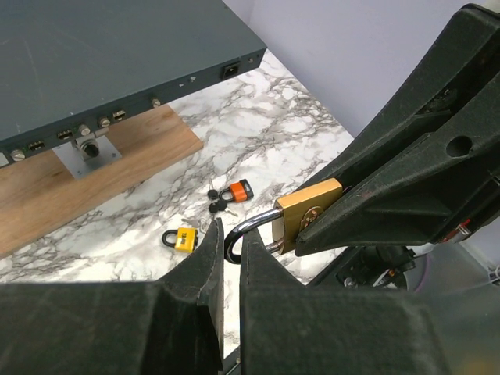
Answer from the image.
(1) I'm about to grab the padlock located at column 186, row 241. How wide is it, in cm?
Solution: 4.5
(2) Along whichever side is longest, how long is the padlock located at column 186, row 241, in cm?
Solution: 7.0
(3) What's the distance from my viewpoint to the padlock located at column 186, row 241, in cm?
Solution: 58.0
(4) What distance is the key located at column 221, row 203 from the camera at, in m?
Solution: 0.664
